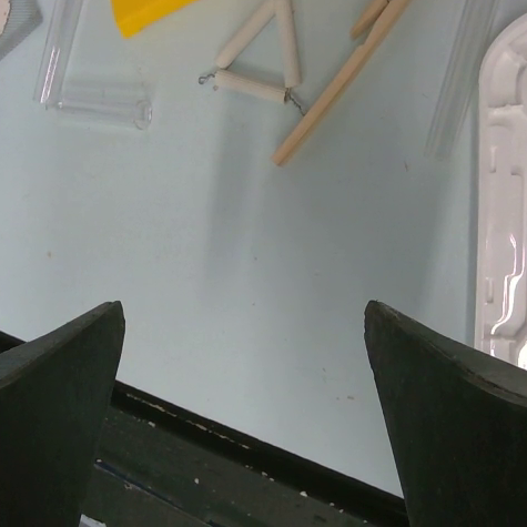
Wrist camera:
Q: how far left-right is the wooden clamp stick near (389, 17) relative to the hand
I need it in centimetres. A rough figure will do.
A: That's 8 cm right.
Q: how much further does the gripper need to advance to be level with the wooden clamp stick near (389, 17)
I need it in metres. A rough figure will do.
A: Approximately 0.18 m.
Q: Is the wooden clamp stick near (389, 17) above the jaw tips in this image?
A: Yes.
